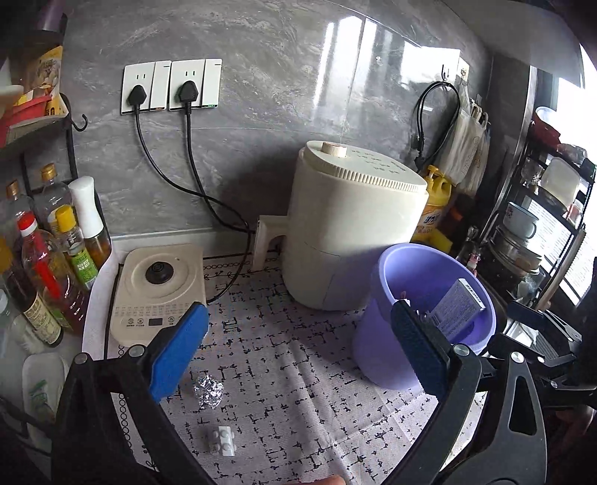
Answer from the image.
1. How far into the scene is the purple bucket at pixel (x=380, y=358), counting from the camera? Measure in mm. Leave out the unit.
259
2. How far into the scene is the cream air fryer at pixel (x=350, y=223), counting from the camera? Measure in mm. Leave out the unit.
292
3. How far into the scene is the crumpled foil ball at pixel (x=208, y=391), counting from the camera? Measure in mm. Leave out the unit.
221
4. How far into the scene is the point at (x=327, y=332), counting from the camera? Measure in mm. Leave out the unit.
367
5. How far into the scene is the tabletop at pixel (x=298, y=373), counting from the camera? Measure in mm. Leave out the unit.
296
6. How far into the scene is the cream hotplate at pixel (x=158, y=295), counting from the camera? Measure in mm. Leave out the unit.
327
